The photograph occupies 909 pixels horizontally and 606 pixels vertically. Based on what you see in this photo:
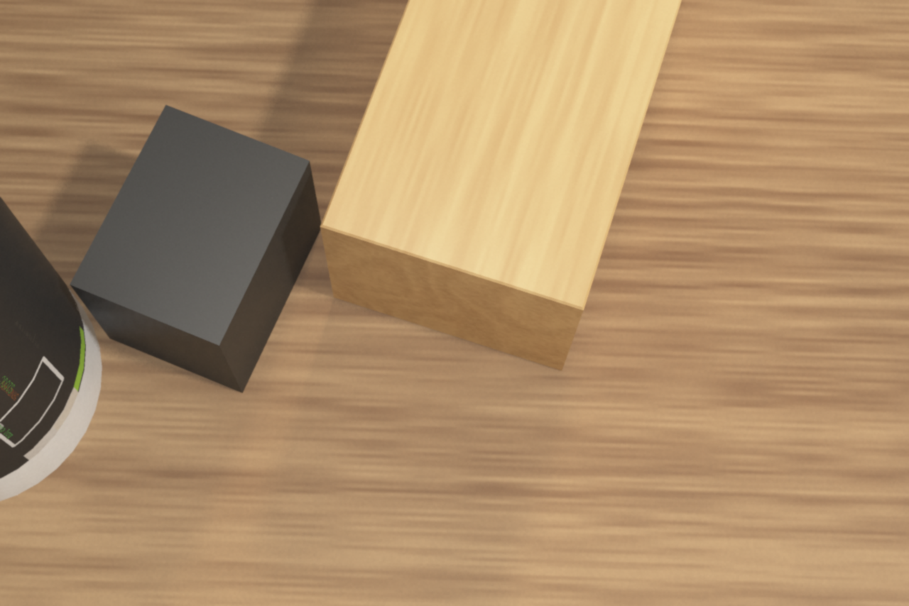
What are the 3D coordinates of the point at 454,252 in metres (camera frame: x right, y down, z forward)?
(0.000, -0.010, 0.257)

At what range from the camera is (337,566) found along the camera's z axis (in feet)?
0.918

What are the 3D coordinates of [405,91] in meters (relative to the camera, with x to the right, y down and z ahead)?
(-0.009, -0.041, 0.267)

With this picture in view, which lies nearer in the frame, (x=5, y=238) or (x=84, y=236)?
(x=5, y=238)

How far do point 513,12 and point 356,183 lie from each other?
0.048 metres

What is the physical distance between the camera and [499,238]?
0.258m

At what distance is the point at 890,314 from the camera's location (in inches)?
11.80

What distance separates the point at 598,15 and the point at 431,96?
38mm

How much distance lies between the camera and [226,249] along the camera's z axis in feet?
0.865

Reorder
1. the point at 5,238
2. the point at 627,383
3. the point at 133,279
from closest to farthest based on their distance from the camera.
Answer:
the point at 5,238
the point at 133,279
the point at 627,383

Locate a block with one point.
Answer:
(201, 248)

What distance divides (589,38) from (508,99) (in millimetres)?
21

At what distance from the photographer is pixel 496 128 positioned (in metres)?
0.265

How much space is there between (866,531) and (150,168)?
6.44 inches

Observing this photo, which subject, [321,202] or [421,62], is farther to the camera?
[321,202]

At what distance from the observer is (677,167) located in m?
0.310

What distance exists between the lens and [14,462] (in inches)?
10.46

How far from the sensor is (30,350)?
24.3 cm
